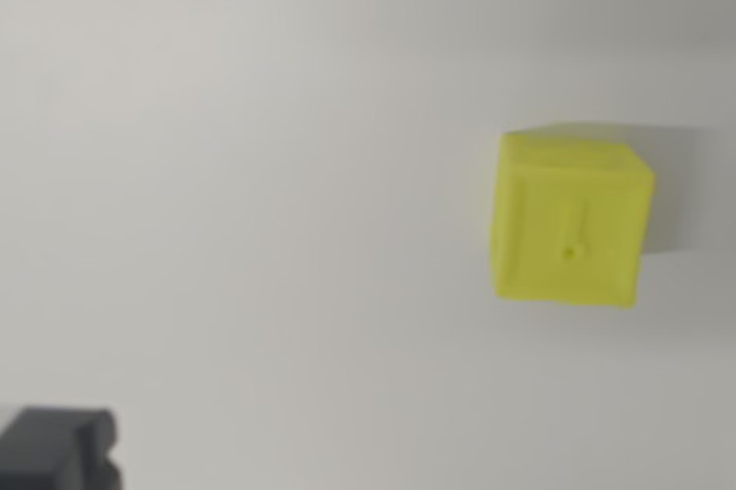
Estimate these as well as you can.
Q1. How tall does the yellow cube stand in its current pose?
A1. approx. 2.0 in

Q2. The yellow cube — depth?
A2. approx. 11.9 in

